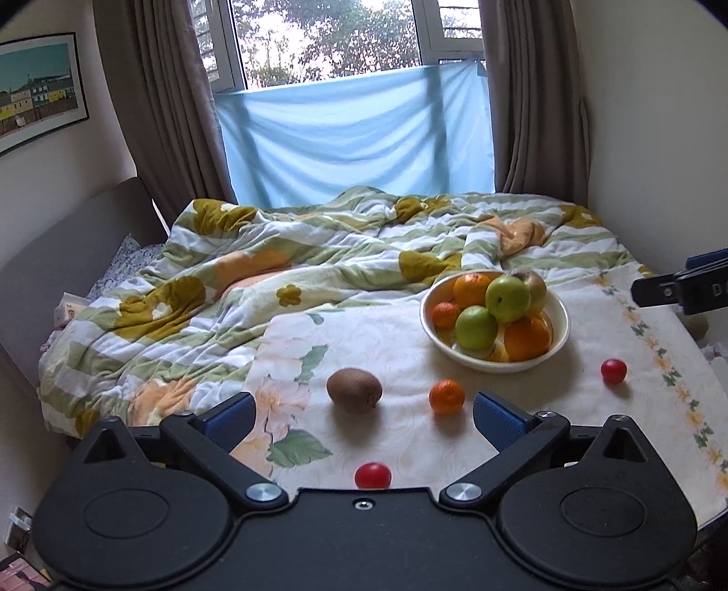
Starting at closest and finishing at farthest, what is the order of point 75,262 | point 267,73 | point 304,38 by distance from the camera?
point 75,262 → point 304,38 → point 267,73

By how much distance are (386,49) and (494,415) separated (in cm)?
165.5

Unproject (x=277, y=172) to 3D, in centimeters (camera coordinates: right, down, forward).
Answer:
(-42.9, -71.9, 154.3)

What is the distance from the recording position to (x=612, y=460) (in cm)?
6.1

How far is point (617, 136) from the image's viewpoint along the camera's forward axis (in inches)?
34.70

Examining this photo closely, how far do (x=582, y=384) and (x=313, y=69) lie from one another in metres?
1.604

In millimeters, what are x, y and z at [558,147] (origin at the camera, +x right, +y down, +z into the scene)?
(880, -771, 1212)

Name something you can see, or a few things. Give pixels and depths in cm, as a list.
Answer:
- fuzzy brown kiwi (354, 390): 34.1 cm
- small orange mandarin (446, 397): 32.7 cm
- light blue sheet (354, 136): 143.1 cm
- small round red fruit (373, 475): 27.6 cm
- round cream bowl (562, 336): 36.2 cm
- pale flowered cloth (409, 437): 32.8 cm

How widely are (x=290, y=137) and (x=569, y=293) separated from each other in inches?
56.70

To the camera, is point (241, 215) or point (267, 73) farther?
point (267, 73)

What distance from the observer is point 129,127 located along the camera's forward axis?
115.2cm

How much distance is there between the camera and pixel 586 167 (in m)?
1.162

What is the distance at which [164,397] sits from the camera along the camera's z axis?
675 millimetres

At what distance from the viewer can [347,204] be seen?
1305 millimetres

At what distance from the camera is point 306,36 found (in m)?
1.145

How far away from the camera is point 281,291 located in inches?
33.77

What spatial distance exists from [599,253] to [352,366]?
34.12 inches

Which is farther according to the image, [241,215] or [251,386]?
[241,215]
